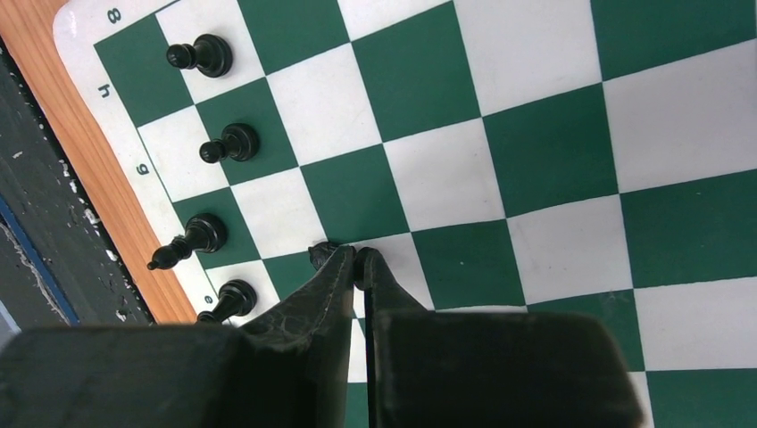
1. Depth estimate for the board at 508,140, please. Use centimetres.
13.0 cm
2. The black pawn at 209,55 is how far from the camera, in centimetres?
14.3 cm
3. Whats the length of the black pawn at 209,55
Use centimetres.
2.2 cm
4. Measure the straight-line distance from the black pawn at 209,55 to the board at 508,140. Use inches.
4.5 in
